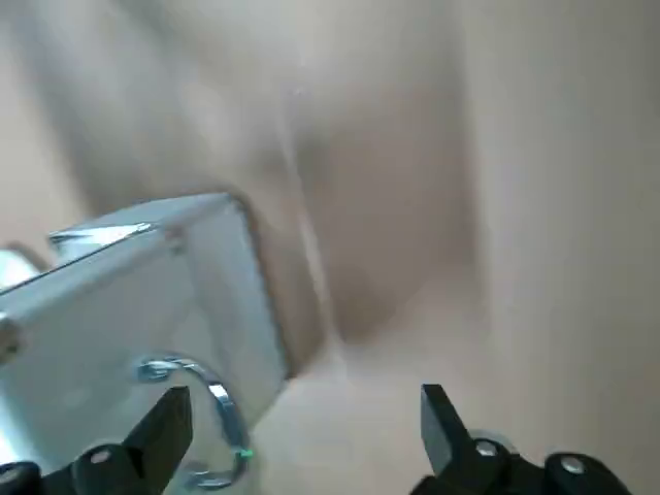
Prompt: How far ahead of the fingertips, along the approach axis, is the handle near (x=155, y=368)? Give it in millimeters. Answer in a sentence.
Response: Moving straight along its axis, the tool tip reaches the level of the handle near (x=155, y=368) after 141 mm.

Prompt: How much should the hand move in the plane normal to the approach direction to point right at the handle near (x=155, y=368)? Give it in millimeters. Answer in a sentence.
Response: In gripper coordinates, pointing the fingers straight at the handle near (x=155, y=368) calls for a shift of 126 mm to the left and 53 mm down.

